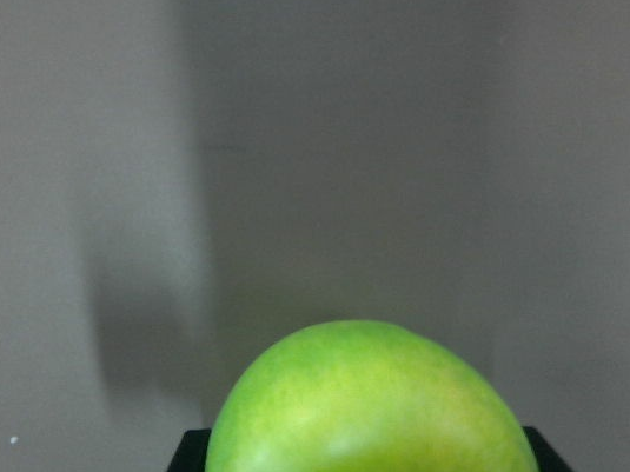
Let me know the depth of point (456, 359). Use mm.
Roughly 144 mm.
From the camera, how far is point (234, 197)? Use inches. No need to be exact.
It's roughly 6 in from the lens.
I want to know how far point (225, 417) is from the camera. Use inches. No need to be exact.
About 5 in.
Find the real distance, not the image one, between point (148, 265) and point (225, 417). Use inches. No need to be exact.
About 2 in.
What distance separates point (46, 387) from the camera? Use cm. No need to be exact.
The camera is 16 cm from point (46, 387).
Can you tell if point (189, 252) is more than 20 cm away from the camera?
no
